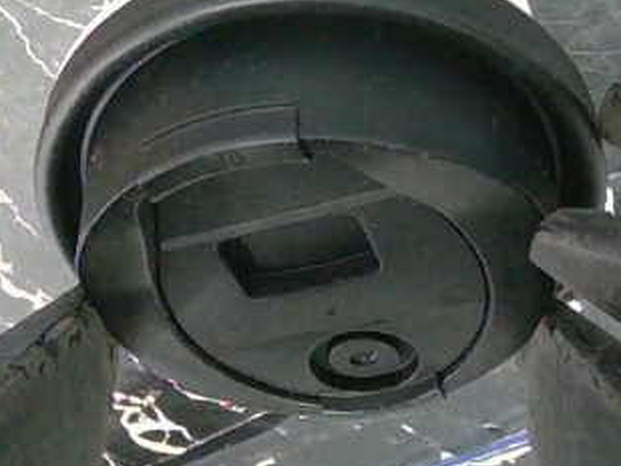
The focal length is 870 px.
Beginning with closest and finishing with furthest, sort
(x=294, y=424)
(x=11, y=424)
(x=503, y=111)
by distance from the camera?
(x=11, y=424) → (x=503, y=111) → (x=294, y=424)

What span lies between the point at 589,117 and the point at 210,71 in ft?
0.172

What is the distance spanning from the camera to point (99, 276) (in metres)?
0.127

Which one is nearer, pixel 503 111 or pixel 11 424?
pixel 11 424

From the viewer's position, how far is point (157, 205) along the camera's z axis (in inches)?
4.63

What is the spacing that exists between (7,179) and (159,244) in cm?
19.3

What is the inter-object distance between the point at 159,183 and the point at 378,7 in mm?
35

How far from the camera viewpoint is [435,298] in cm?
13.0

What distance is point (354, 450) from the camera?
401mm

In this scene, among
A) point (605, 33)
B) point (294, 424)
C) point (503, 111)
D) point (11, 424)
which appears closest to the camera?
point (11, 424)

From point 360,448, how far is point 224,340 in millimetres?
273

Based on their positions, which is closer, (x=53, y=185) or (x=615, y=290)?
(x=615, y=290)

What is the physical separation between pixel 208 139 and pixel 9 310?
10.53 inches

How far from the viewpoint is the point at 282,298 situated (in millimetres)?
131

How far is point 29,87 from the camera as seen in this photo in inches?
10.57

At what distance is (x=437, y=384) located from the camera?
14.6 centimetres

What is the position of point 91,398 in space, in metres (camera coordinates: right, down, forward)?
(-0.030, 0.023, 0.122)

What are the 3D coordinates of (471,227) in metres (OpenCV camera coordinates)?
(0.022, -0.001, 0.116)

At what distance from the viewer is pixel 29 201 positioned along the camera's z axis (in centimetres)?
30.4

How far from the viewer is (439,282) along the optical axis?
0.127 meters

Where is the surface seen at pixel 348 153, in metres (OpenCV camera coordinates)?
(0.005, -0.010, 0.104)

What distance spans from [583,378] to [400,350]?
45mm

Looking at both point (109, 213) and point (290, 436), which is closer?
point (109, 213)
